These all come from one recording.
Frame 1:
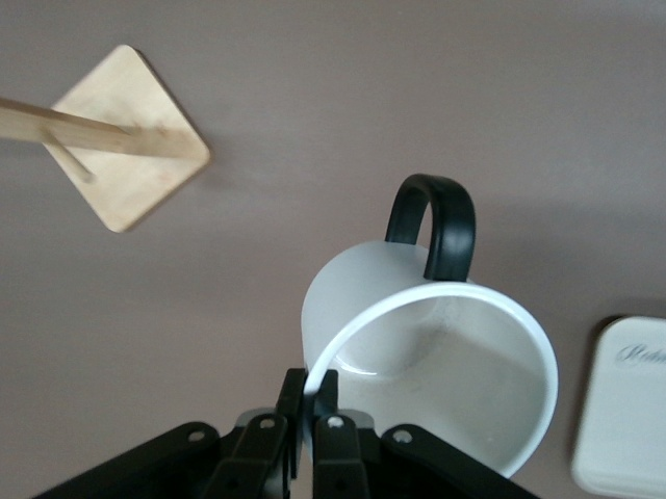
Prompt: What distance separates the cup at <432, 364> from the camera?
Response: ~8.3 inches

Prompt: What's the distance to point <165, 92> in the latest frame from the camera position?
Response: ~18.2 inches

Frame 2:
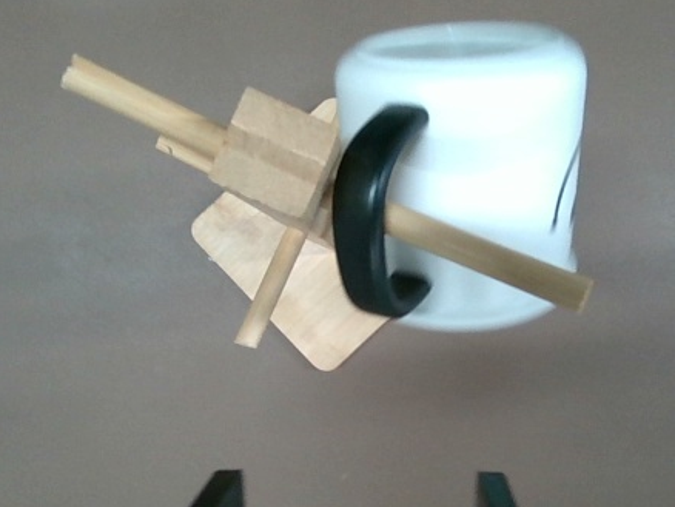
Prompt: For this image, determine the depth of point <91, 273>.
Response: ~19.6 inches

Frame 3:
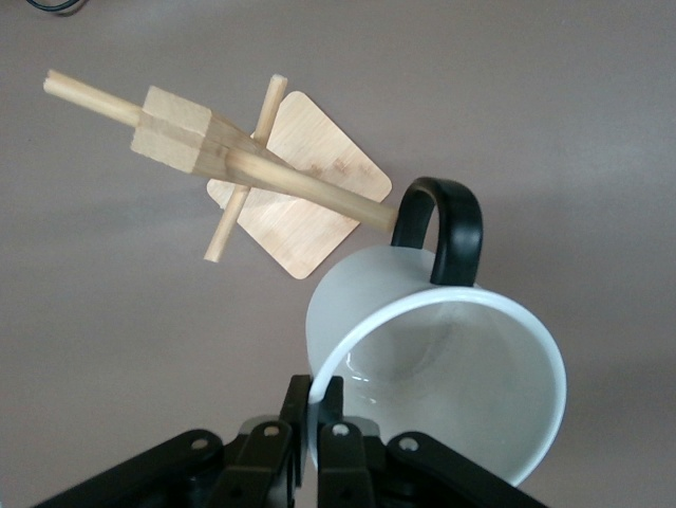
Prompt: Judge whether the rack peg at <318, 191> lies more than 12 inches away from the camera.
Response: Nope

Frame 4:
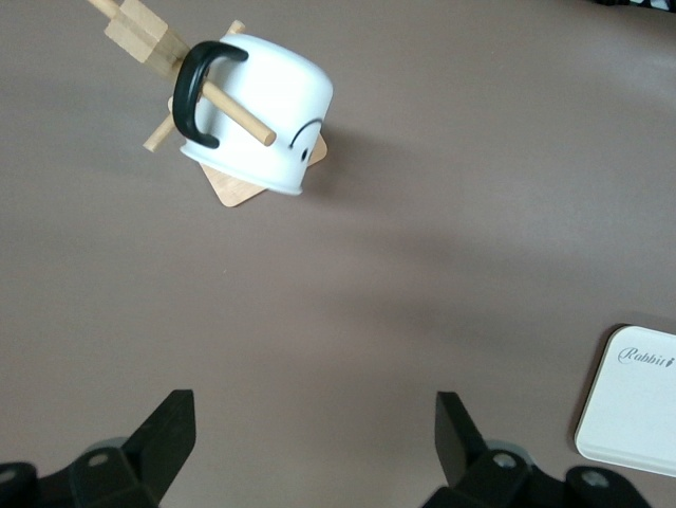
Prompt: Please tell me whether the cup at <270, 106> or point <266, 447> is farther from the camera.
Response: Point <266, 447>

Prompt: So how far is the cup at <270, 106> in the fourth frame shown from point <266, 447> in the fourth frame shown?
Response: ~20.9 inches

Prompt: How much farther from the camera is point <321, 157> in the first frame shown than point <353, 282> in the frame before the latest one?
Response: 11.8 inches

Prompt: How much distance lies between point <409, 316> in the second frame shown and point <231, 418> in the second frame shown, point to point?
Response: ~13.3 inches

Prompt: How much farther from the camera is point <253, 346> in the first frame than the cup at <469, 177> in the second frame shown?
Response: 12.7 inches

